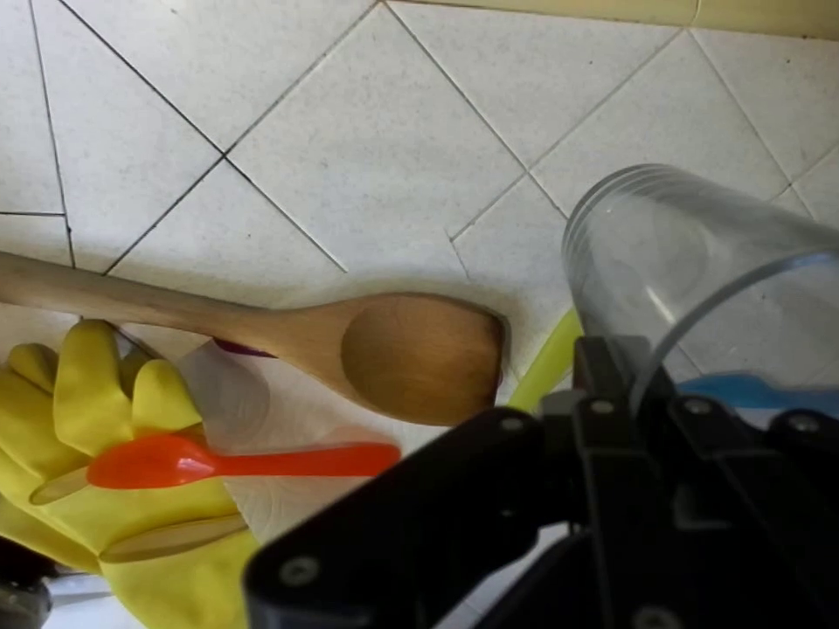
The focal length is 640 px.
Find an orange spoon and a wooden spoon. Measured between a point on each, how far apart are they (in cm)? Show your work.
Orange spoon: pixel (245, 464), depth ≈ 33.3 cm
Wooden spoon: pixel (419, 357), depth ≈ 34.6 cm
Offset across the image ≈ 10.4 cm
Depth offset = 34.6 - 33.3 = 1.3 cm
Total distance = √(offset across the image² + depth offset²) = √(10.4² + 1.3²) = 10.5 cm
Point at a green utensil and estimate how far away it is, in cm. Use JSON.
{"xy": [550, 363], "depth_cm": 37.4}
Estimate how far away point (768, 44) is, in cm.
33.7
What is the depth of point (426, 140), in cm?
32.9
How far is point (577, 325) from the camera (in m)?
0.37
